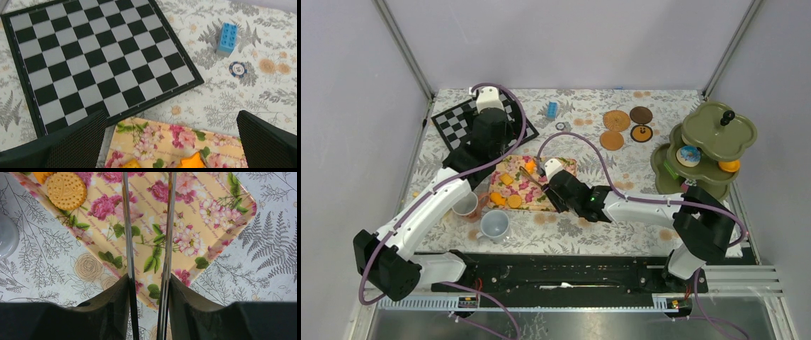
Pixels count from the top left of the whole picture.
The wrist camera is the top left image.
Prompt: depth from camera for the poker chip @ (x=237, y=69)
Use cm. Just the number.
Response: 47.4

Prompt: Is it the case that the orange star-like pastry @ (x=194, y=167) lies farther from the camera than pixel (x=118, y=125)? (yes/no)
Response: no

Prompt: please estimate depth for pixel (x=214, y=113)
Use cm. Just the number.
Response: 43.4

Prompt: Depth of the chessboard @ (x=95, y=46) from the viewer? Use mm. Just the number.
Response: 471

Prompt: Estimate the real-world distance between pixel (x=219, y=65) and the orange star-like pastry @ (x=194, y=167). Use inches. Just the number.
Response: 9.5

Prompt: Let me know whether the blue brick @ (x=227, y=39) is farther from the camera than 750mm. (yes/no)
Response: no

